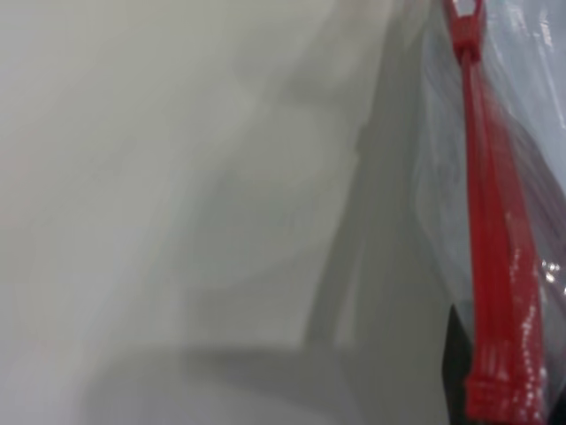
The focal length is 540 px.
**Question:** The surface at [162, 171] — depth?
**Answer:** Roughly 7.4 in from the viewpoint.

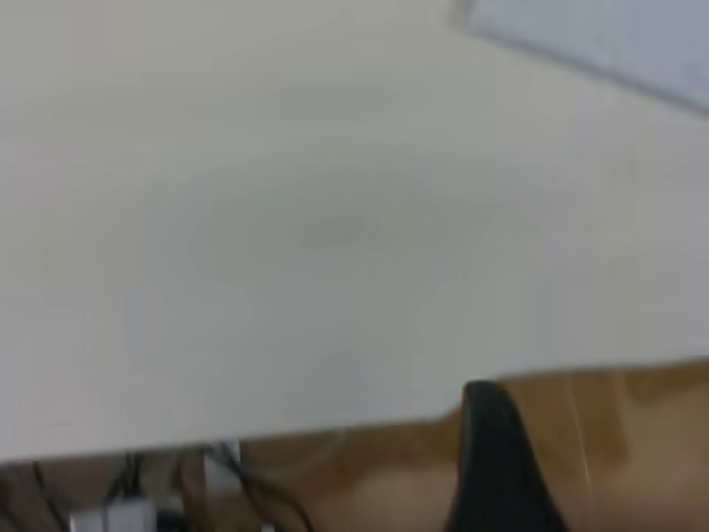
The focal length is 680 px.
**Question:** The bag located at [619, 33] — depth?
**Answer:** Roughly 19.3 in from the viewpoint.

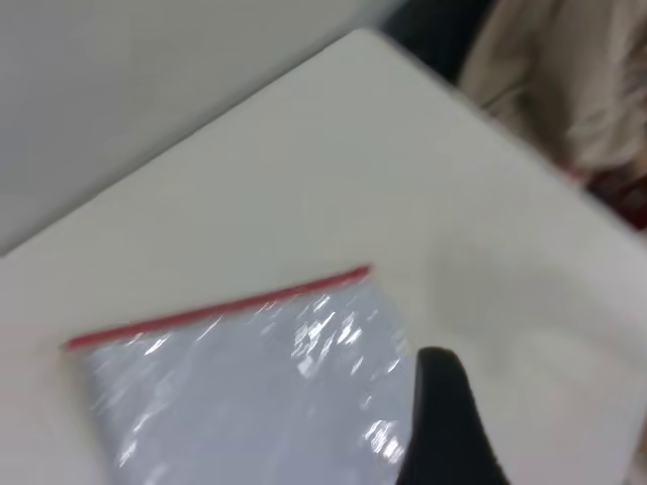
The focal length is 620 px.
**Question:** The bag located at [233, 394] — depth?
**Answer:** Roughly 21.3 in from the viewpoint.

